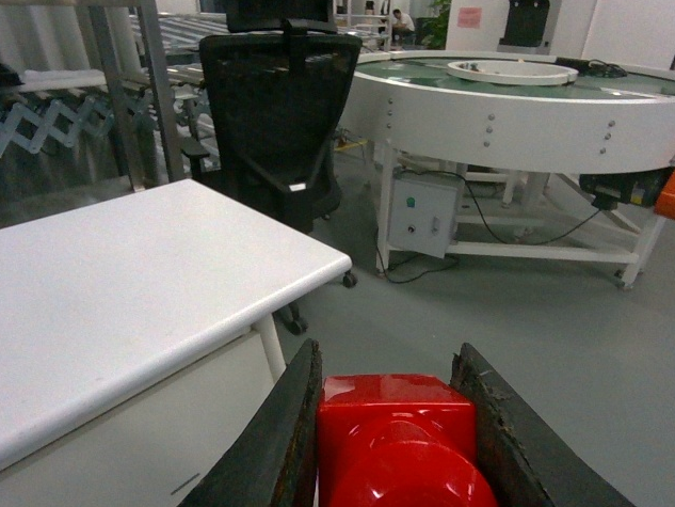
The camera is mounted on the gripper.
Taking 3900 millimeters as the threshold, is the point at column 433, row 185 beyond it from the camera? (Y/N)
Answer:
N
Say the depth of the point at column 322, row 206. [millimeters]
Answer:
1567 millimeters
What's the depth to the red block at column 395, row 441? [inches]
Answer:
2.8 inches
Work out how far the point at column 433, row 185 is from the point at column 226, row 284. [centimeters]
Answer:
126.2 centimeters
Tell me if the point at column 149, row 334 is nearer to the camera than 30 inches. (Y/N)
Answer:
Y
